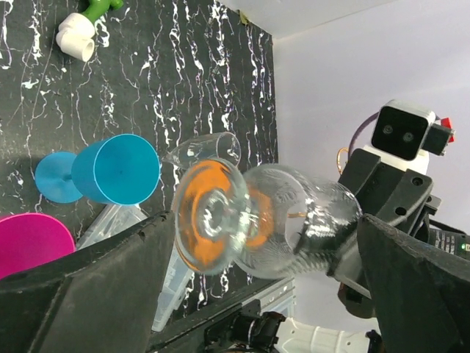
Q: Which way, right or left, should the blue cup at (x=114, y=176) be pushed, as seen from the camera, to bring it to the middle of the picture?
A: right
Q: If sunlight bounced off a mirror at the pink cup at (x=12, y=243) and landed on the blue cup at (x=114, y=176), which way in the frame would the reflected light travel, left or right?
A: right
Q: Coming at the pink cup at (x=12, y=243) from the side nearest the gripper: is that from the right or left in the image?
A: right
